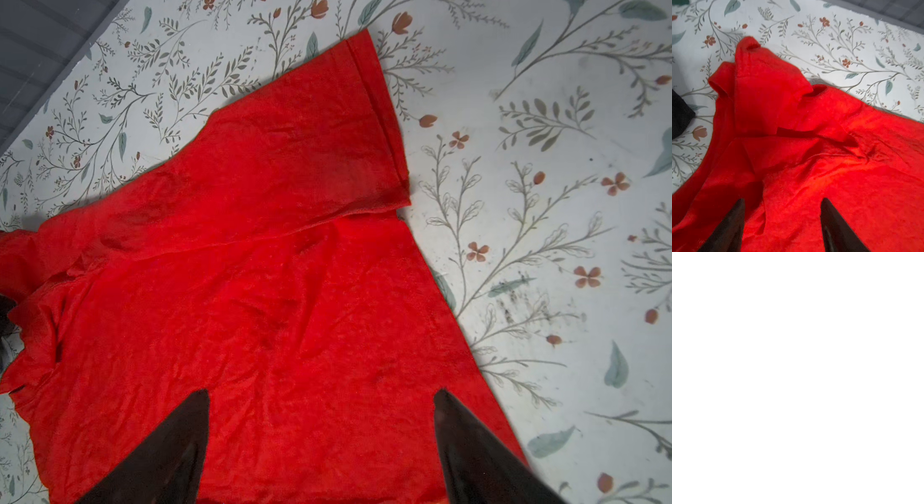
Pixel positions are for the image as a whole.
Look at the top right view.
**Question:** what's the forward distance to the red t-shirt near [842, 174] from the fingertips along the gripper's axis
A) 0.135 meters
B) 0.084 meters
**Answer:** B

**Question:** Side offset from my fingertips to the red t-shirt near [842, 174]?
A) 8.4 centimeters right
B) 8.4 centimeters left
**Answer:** A

